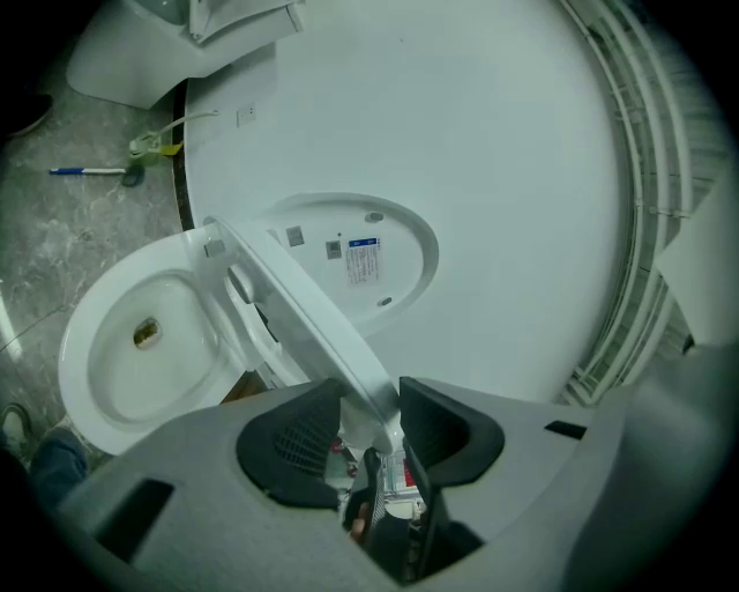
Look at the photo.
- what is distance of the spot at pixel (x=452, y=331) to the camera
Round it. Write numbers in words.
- Twenty-six inches.
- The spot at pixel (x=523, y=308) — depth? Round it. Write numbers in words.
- Twenty-six inches.
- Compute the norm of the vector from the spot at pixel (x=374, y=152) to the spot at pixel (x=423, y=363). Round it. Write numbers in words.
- Thirty-two inches.
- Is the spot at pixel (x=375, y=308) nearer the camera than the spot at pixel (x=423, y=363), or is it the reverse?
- The spot at pixel (x=375, y=308).
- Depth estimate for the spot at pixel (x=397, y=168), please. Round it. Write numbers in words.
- Eighteen inches.
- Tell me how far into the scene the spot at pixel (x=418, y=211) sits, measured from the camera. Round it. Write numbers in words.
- Twenty inches.
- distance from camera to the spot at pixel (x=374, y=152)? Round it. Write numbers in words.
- Seventeen inches.
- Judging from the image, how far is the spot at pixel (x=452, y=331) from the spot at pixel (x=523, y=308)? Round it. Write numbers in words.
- Fifteen inches.
